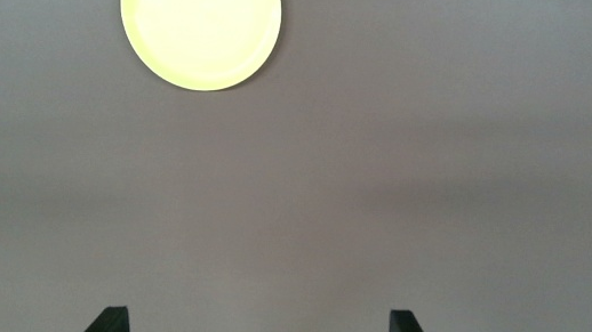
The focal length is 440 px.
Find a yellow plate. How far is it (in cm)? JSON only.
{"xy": [201, 6], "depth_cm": 52.2}
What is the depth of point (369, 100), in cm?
56.5
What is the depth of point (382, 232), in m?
0.619
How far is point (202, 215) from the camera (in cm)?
60.3
